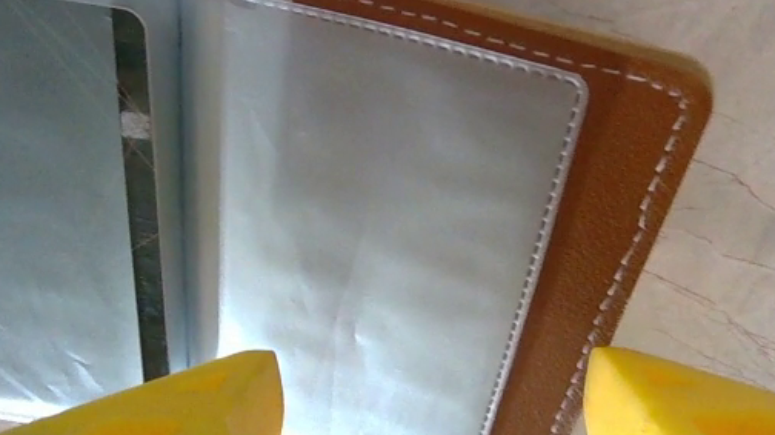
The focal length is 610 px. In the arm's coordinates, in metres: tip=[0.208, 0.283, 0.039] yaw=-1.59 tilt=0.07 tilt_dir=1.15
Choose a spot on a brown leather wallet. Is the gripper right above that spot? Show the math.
Brown leather wallet: at (646, 116)
Where the gripper would land: (435, 323)
Gap right in the picture ≈ 0.030 m
Gap up in the picture ≈ 0.040 m
Picture right, in the arm's axes = (cos(yaw), sin(yaw)) = (cos(-1.59), sin(-1.59)) = (-0.019, -1.000)
Picture up, in the arm's axes = (-sin(yaw), cos(yaw)) = (1.000, -0.019)
Move = gap right × picture right + gap up × picture up = 0.030 × (-0.019, -1.000) + 0.040 × (1.000, -0.019) = (0.039, -0.031) m
Goal = tip + move = (0.208, 0.283) + (0.039, -0.031) = (0.247, 0.252) m
Distance to move = √(0.039² + (-0.031)²) = 0.050 m
Lined up (within 0.02 m)? 0.050 ≥ 0.02, so no
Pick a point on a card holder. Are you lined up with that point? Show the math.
Card holder: at (431, 180)
Where the gripper would land: (435, 323)
Gap right in the picture ≈ -0.001 m
Gap up in the picture ≈ 0.028 m
Picture right, in the arm's axes = (cos(yaw), sin(yaw)) = (cos(-1.59), sin(-1.59)) = (-0.019, -1.000)
Picture up, in the arm's axes = (-sin(yaw), cos(yaw)) = (1.000, -0.019)
Move = gap right × picture right + gap up × picture up = -0.001 × (-0.019, -1.000) + 0.028 × (1.000, -0.019) = (0.028, 0.000) m
Goal = tip + move = (0.208, 0.283) + (0.028, 0.000) = (0.236, 0.283) m
Distance to move = √(0.028² + 0.000²) = 0.028 m
Lined up (within 0.02 m)? 0.028 ≥ 0.02, so no
